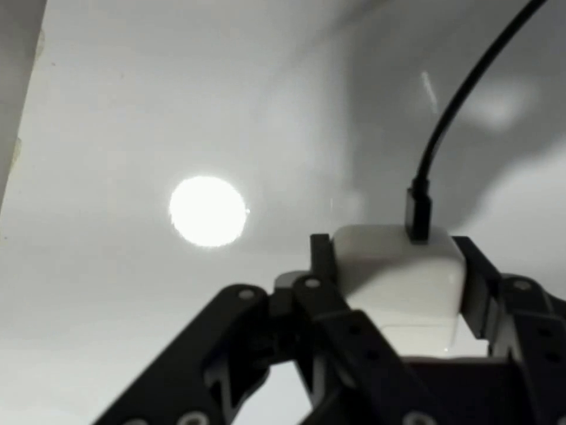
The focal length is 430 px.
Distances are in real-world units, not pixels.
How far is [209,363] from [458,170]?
143mm

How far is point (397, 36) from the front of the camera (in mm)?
169

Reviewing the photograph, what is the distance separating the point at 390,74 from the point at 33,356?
0.262m

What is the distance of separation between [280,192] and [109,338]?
0.141m

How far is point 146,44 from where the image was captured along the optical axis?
0.608ft

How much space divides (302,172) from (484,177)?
0.269ft

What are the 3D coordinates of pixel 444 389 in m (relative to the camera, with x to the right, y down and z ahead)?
(0.033, 0.036, 0.085)

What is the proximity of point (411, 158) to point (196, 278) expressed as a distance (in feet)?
0.416

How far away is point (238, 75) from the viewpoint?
0.185 metres

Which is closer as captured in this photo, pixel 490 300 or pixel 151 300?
pixel 490 300

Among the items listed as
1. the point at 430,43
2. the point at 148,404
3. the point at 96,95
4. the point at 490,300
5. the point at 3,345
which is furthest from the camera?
the point at 3,345

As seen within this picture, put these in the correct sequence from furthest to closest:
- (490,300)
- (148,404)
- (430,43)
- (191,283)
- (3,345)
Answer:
(3,345)
(191,283)
(430,43)
(490,300)
(148,404)

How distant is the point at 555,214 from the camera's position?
190 mm

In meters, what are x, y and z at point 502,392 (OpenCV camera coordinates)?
(0.044, 0.036, 0.084)

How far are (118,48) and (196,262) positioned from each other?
0.105 m

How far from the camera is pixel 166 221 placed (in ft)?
0.722

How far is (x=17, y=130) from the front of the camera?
213 millimetres

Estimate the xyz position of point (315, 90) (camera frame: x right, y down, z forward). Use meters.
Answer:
(0.014, -0.052, 0.183)

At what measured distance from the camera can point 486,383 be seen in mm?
86

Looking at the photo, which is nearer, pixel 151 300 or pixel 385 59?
pixel 385 59

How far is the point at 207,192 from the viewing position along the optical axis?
0.690 ft

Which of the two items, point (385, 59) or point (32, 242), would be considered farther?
point (32, 242)

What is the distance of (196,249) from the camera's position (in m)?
0.225
